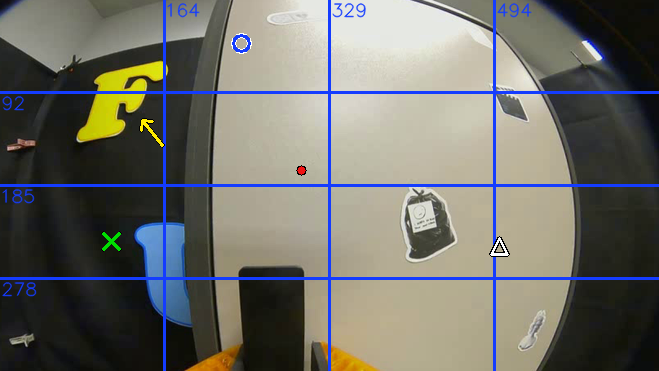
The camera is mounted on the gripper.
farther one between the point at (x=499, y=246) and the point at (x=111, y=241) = The point at (x=111, y=241).
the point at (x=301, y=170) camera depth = 16.0cm.
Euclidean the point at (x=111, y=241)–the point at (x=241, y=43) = 64.2cm.
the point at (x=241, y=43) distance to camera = 17.7cm.
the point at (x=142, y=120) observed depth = 60.1cm.
